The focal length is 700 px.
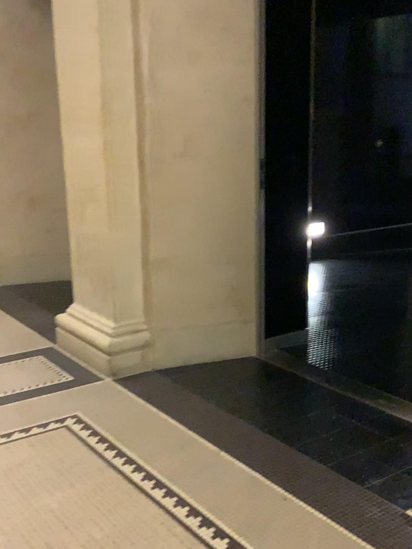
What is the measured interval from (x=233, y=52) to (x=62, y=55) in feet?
2.95

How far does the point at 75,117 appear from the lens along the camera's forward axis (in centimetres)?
375

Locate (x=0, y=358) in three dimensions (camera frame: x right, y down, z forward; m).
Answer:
(-1.17, 0.48, 4.01)

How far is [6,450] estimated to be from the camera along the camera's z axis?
2919 mm

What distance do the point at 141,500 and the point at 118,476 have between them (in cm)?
20

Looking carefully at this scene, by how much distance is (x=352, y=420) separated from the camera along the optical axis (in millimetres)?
3117

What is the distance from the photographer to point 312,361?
148 inches

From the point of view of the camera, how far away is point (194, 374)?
3743 millimetres

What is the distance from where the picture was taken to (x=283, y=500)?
2481 mm

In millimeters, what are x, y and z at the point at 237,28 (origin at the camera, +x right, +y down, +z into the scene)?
(163, -1268, 3632)

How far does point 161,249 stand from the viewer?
3728 mm

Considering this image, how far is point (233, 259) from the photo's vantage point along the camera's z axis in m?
3.89

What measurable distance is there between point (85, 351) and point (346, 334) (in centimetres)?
147

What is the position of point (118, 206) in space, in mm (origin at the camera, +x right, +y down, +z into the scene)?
(-454, -353, 3677)

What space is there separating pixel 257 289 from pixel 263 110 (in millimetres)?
985

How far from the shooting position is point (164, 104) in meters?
3.58
